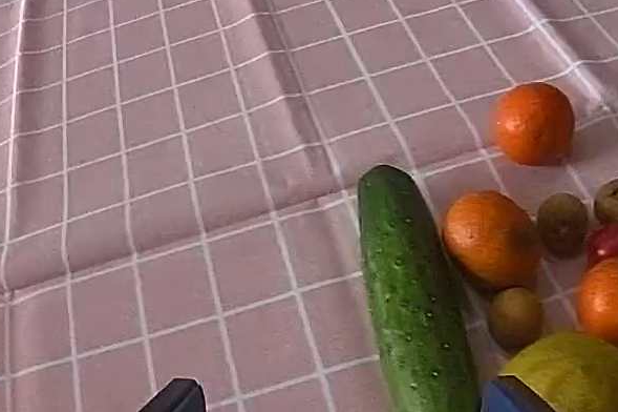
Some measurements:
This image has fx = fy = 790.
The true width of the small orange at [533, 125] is 4.2cm.
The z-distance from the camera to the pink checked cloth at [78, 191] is 44.5cm.
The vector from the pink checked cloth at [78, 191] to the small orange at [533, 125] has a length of 26.0cm.
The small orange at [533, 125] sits 37.8cm from the camera.
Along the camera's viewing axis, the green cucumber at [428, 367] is 30.0cm out.
